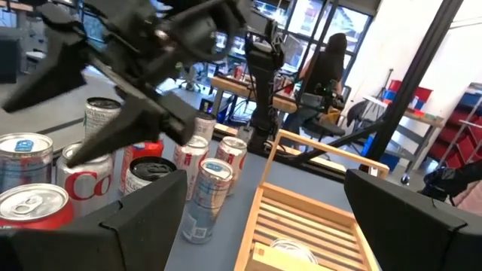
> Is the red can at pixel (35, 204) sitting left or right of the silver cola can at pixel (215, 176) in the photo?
left
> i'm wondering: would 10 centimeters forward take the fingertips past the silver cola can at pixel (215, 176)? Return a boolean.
False
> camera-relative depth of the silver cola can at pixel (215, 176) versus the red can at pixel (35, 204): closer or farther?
farther
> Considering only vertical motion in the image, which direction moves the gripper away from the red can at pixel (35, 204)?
up
